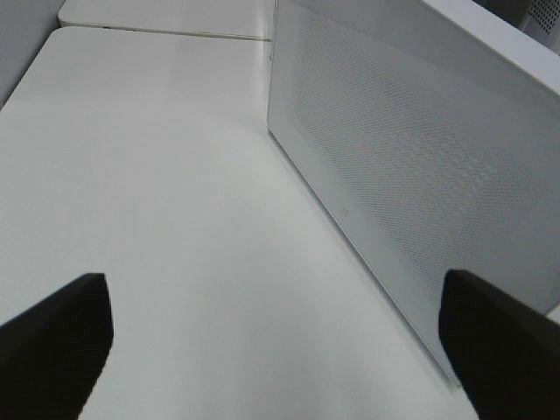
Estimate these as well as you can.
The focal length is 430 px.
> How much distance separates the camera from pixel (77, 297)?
about 10.1 centimeters
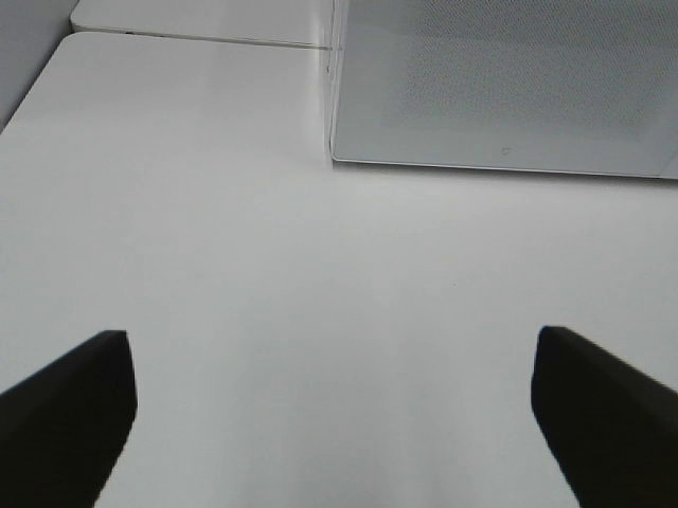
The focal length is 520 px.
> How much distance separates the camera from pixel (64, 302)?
about 38.1 centimeters
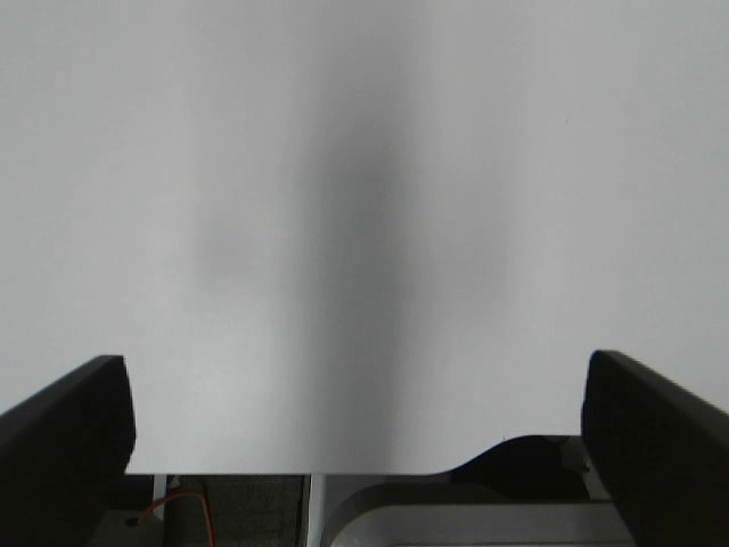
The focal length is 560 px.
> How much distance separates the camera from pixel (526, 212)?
about 29.8 centimeters
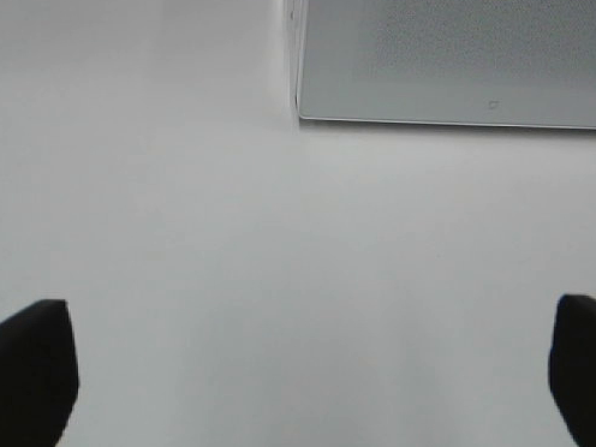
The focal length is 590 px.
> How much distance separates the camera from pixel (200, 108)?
about 52.9 centimeters
